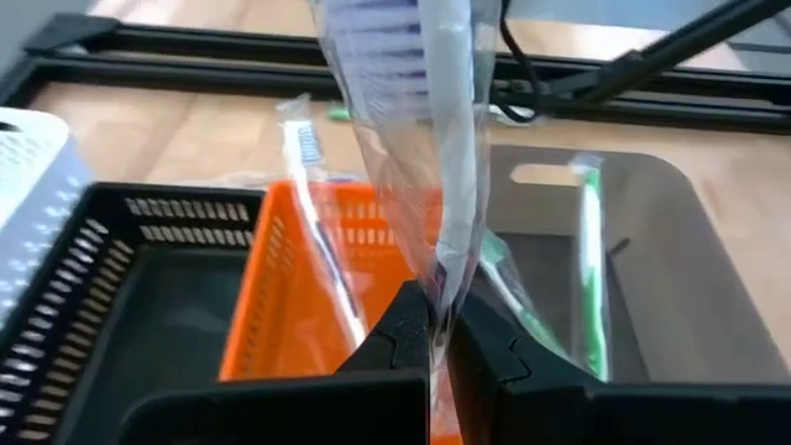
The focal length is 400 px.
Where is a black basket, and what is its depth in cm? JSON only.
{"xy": [116, 329], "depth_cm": 24.3}
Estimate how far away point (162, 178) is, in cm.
31.3
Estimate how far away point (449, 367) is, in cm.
9.2
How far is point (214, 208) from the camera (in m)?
0.250
